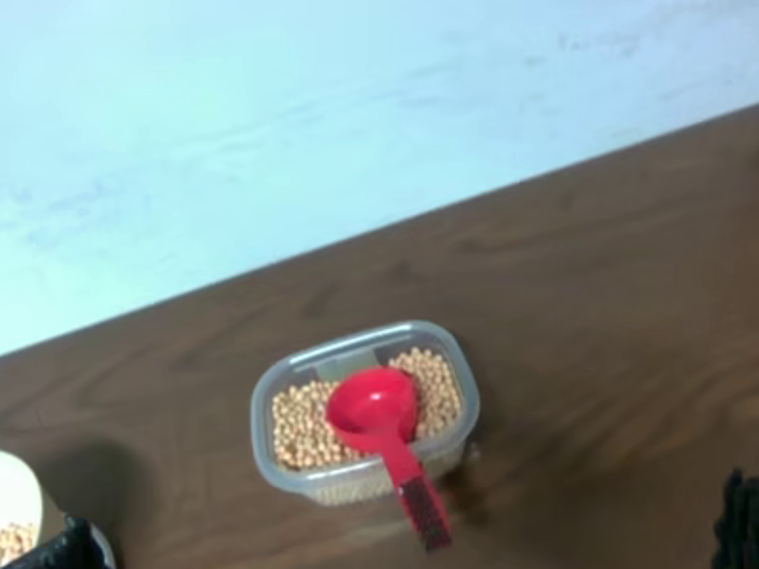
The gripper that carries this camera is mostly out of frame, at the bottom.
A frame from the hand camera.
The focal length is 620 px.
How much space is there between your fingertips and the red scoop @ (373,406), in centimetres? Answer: about 36.4 cm
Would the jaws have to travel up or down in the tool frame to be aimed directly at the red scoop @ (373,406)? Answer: down
